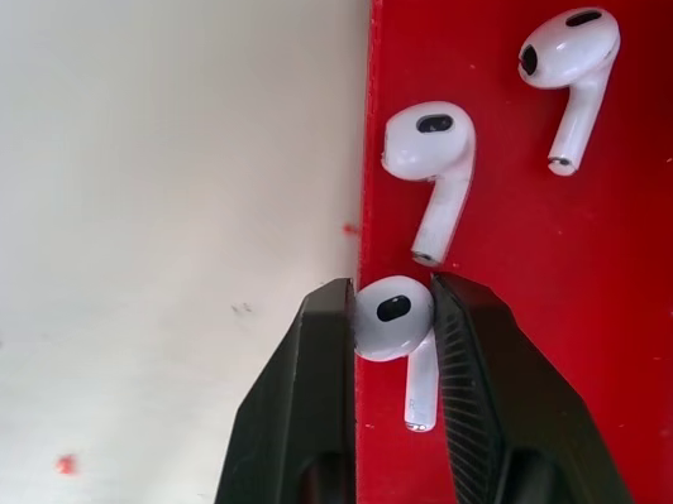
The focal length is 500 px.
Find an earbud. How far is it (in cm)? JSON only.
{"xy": [572, 49], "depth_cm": 9.5}
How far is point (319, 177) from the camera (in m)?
0.112
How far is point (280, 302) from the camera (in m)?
0.115
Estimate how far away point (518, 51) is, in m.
0.106
